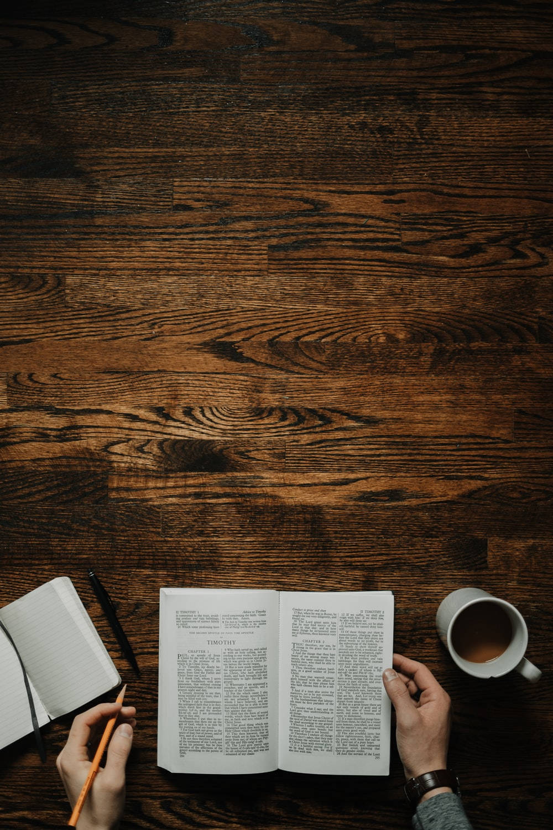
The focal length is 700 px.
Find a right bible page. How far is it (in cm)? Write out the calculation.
Location: (335, 682)
Opposite edges: (332, 773), (337, 592)
Span in pixels = sqrt((337 - 332)^2 + (773 - 592)^2) = 181 px
Actual span ≈ 20.4 cm
Depth = focal length * actual span / span in pixels = 700 * 20.4 / 181 = 78.9 cm
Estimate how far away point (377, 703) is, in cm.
79.1
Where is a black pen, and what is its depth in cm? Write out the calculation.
Location: (113, 618)
Opposite edges: (89, 567), (139, 675)
Span in pixels = sqrt((139 - 89)^2 + (675 - 567)^2) = 119 px
Actual span ≈ 13.8 cm
Depth = focal length * actual span / span in pixels = 700 * 13.8 / 119 = 81.2 cm
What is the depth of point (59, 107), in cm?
85.9
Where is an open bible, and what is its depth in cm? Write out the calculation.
Location: (274, 680)
Opposite edges: (159, 680), (381, 682)
Span in pixels = sqrt((381 - 159)^2 + (682 - 680)^2) = 222 px
Actual span ≈ 25.1 cm
Depth = focal length * actual span / span in pixels = 700 * 25.1 / 222 = 79.1 cm
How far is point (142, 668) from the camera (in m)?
0.811
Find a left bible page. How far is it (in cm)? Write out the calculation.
Location: (217, 680)
Opposite edges: (217, 772), (220, 589)
Span in pixels = sqrt((220 - 217)^2 + (772 - 589)^2) = 183 px
Actual span ≈ 20.6 cm
Depth = focal length * actual span / span in pixels = 700 * 20.6 / 183 = 78.8 cm
